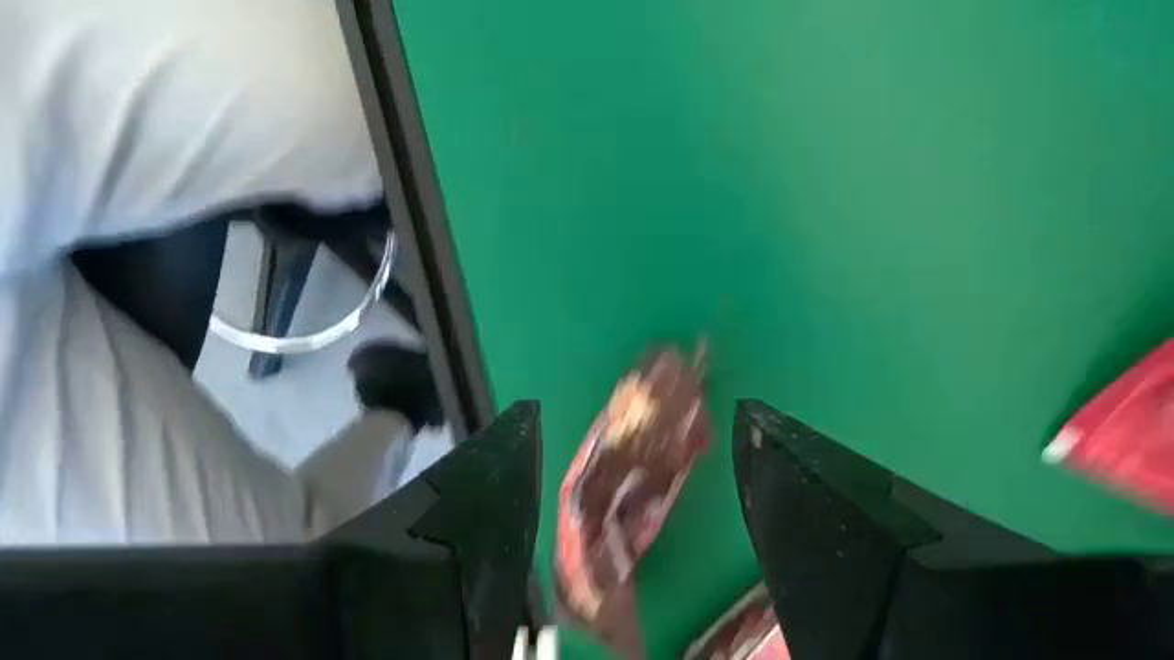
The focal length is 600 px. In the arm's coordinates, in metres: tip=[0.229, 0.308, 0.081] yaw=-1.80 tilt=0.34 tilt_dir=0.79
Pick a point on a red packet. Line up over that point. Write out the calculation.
Red packet: pixel (1114, 440)
Going straight down, the gripper lands at: (694, 341)
Offset right in the picture ≈ 0.112 m
Offset up in the picture ≈ -0.020 m
Picture right, in the arm's axes = (cos(yaw), sin(yaw)) = (cos(-1.80), sin(-1.80)) = (-0.227, -0.974)
Picture up, in the arm's axes = (-sin(yaw), cos(yaw)) = (0.974, -0.227)
Move = offset right × picture right + offset up × picture up = 0.112 × (-0.227, -0.974) + (-0.020) × (0.974, -0.227) = (-0.045, -0.105) m
Goal = tip + move = (0.229, 0.308) + (-0.045, -0.105) = (0.184, 0.203) m
Length of the move = √((-0.045)² + (-0.105)²) = 0.114 m
Lined up already (within 0.02 m)? 0.114 ≥ 0.02, so no
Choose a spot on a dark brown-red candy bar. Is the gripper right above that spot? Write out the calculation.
Dark brown-red candy bar: pixel (646, 440)
Going straight down, the gripper lands at: (694, 341)
Offset right in the picture ≈ -0.011 m
Offset up in the picture ≈ -0.025 m
Picture right, in the arm's axes = (cos(yaw), sin(yaw)) = (cos(-1.80), sin(-1.80)) = (-0.227, -0.974)
Picture up, in the arm's axes = (-sin(yaw), cos(yaw)) = (0.974, -0.227)
Move = offset right × picture right + offset up × picture up = -0.011 × (-0.227, -0.974) + (-0.025) × (0.974, -0.227) = (-0.022, 0.016) m
Goal = tip + move = (0.229, 0.308) + (-0.022, 0.016) = (0.207, 0.324) m
Length of the move = √((-0.022)² + 0.016²) = 0.027 m
Lined up (within 0.02 m)? 0.027 ≥ 0.02, so no
